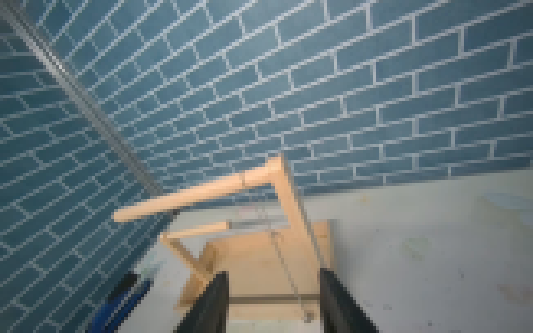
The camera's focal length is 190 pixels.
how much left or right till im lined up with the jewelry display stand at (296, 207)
26 millimetres to the right

